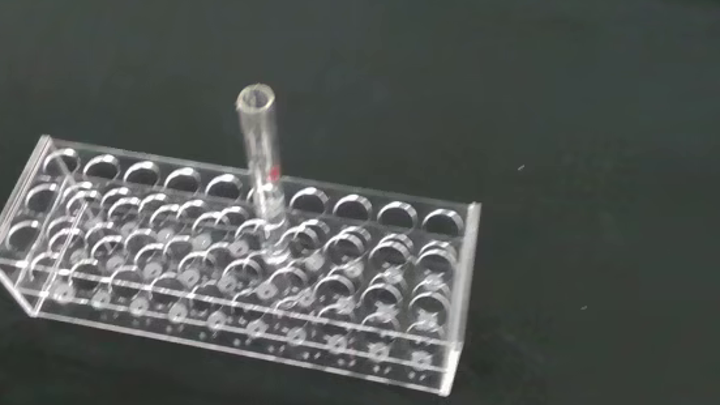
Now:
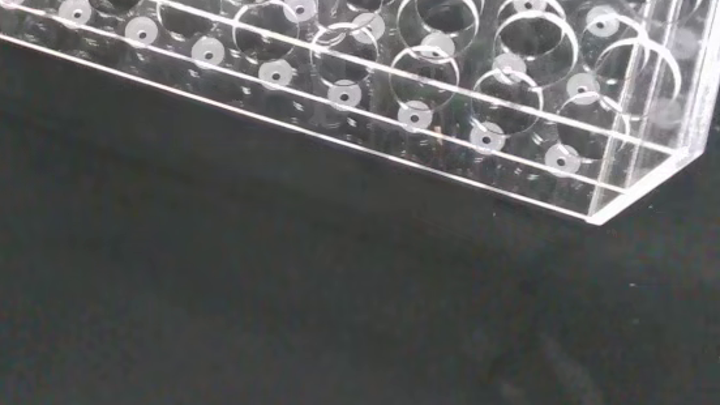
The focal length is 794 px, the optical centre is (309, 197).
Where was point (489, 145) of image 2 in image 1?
[381, 356]
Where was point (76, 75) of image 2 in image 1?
[140, 341]
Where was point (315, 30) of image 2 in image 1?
[276, 302]
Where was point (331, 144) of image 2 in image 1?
[293, 365]
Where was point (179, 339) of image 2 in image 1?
out of view
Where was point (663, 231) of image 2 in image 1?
[481, 395]
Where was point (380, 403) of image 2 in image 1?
out of view
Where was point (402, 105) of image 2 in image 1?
[329, 338]
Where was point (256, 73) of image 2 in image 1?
[244, 329]
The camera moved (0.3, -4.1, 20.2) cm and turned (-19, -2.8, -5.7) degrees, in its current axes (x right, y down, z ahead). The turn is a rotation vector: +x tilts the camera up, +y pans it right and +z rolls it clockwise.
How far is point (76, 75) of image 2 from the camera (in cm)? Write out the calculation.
In image 1: (140, 341)
Lens distortion: small
With the camera's turn undone = (140, 341) rotated by (19, 2.8, 5.7) degrees = (180, 60)
Parallax in x = 180 − 76 = 104 px
Pixels from centre = 180 − 309 = -129 px
Depth = (focal length × move right − pixels from centre × move ahead) ÷ parallax = (794 × 0.3 − (-129) × 20.2) ÷ 104 = (238.2 − (-2605.8)) ÷ 104 = 2844 ÷ 104 = 27.3 cm
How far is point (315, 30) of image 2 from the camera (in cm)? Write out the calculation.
In image 1: (276, 302)
Lens distortion: small
With the camera's turn undone = (276, 302) rotated by (19, 2.8, 5.7) degrees = (318, 34)
Parallax in y = 34 − 30 = 4 px, too small to triangulate
Depth by eye ≈ 26.1 cm
